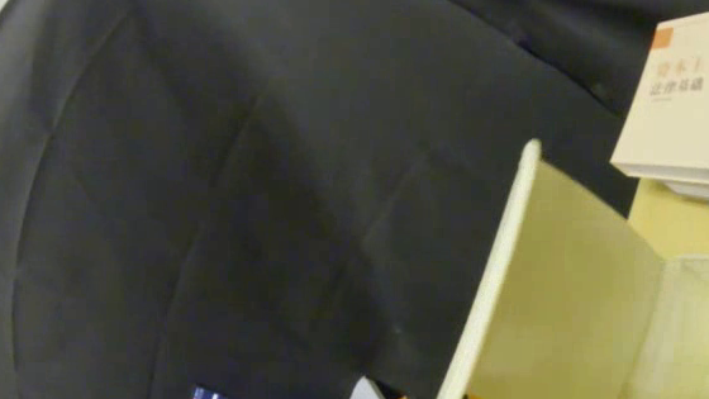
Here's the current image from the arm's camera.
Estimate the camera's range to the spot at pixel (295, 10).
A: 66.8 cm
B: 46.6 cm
A: 66.8 cm

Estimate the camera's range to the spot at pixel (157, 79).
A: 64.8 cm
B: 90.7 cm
A: 64.8 cm

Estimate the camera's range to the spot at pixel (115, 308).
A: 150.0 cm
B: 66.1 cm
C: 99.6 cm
B: 66.1 cm

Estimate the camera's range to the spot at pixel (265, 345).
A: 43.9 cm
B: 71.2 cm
B: 71.2 cm

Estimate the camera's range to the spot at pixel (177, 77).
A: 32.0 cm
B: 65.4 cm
B: 65.4 cm

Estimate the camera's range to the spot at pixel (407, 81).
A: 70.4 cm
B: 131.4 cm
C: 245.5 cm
A: 70.4 cm

